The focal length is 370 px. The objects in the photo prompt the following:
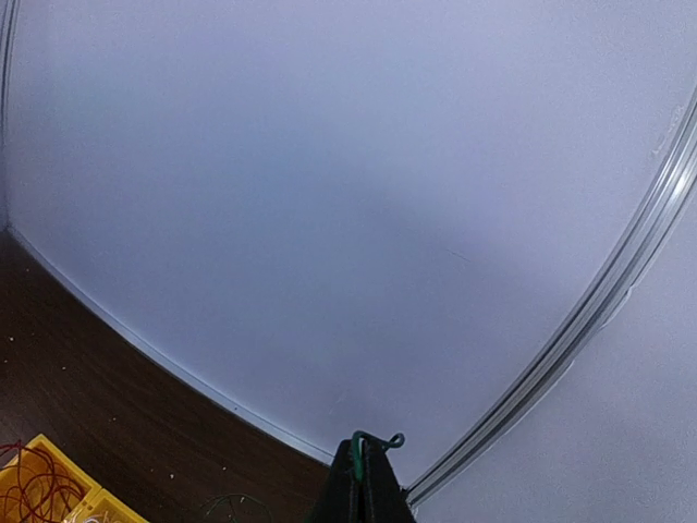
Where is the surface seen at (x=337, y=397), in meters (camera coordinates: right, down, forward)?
(-0.025, 0.210, 0.536)

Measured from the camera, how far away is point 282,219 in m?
0.448

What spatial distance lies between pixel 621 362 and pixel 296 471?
50.5 cm

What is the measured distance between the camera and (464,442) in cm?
48.8

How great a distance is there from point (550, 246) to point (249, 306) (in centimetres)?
40.4

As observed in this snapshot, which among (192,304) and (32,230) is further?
(32,230)

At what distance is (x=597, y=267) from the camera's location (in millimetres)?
355

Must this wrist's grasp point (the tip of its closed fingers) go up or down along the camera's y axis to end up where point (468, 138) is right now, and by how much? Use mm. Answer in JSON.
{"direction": "up", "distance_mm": 176}

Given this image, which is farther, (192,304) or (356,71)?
(192,304)

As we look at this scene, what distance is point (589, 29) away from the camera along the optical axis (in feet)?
0.866

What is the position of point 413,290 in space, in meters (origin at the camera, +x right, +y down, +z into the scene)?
(0.070, 0.037, 0.433)

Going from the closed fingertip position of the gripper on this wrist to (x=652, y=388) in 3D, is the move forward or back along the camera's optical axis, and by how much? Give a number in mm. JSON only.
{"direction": "forward", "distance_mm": 133}

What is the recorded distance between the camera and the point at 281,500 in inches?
19.13

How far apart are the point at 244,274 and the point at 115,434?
345 mm

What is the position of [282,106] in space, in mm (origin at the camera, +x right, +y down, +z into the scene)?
(-81, -174, 392)

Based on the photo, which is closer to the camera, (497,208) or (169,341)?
(497,208)

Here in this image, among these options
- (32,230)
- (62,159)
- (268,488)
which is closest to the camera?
(268,488)

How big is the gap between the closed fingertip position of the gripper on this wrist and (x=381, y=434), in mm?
504

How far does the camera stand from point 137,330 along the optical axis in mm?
637

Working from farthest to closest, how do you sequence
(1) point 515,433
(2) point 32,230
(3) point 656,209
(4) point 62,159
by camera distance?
(2) point 32,230, (4) point 62,159, (1) point 515,433, (3) point 656,209

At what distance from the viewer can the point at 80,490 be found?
33.8 cm

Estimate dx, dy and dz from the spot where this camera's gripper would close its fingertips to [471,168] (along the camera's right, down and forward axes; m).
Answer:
(0.119, -0.148, 0.268)

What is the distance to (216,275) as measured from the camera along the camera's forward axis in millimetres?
515

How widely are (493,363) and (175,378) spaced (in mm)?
539

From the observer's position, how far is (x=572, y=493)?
248 mm

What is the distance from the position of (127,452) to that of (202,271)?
1.034 ft

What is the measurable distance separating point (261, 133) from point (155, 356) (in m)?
0.477
